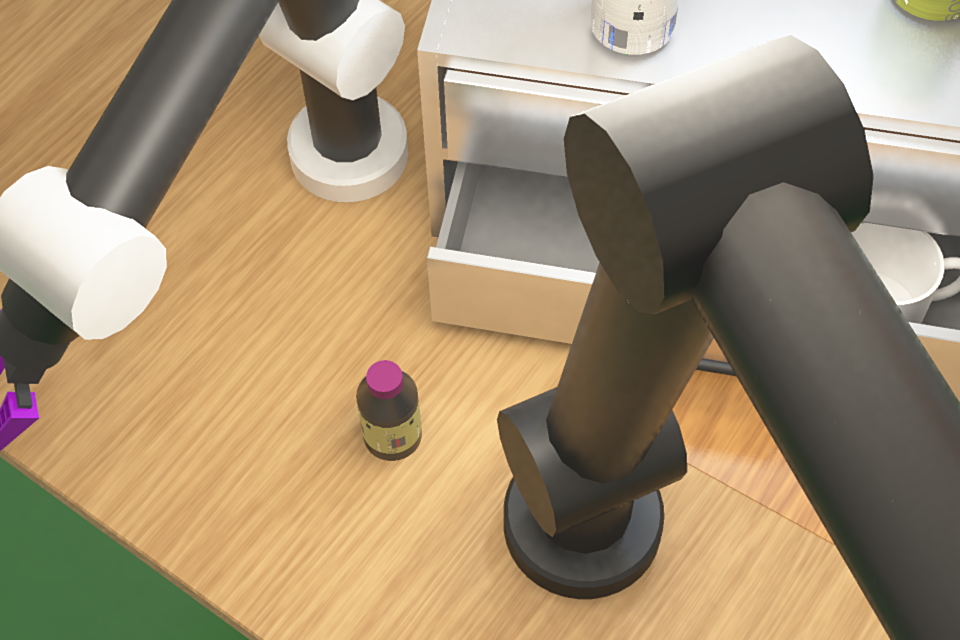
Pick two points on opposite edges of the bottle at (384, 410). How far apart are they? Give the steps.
Real span ~ 5.0 cm
Edge pixels: (359, 415), (418, 405)
Span in pixels = sqrt((418 - 359)**2 + (415 - 405)**2) = 60 px
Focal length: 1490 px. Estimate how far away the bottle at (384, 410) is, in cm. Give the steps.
Distance = focal length * real span / span in pixels = 1490 * 5.0 / 60 = 124.2 cm
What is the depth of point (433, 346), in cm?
136.9
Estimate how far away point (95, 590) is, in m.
2.23
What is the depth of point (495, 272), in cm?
127.0
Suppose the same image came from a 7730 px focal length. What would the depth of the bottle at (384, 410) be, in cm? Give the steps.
Distance = focal length * real span / span in pixels = 7730 * 5.0 / 60 = 644.2 cm
